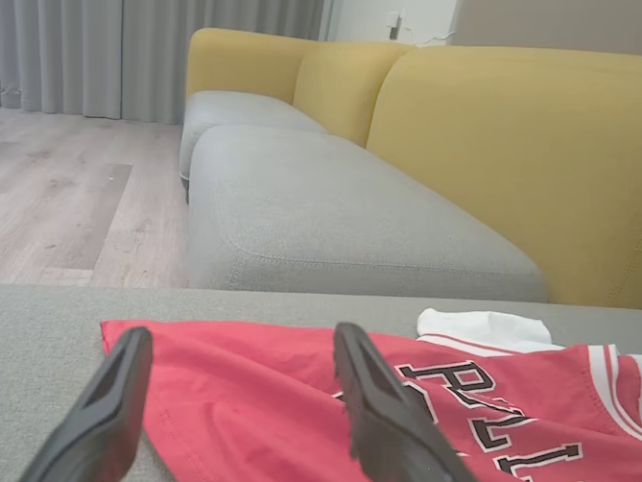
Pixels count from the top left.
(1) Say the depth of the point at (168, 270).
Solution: Around 130.2 centimetres.
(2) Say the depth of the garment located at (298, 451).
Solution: Around 25.6 centimetres.
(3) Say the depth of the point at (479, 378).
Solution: Around 35.1 centimetres.
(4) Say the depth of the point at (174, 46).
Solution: Around 346.7 centimetres.
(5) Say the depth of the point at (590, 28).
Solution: Around 133.8 centimetres.
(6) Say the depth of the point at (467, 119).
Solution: Around 121.0 centimetres.
